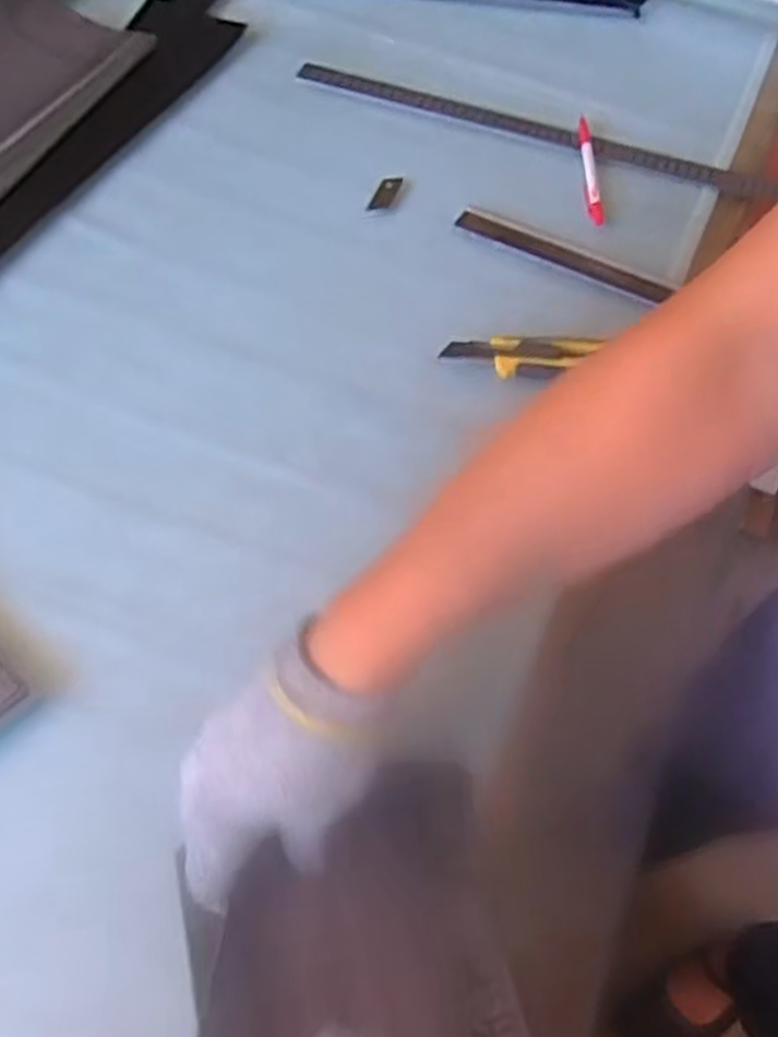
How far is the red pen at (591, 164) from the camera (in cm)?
76.3
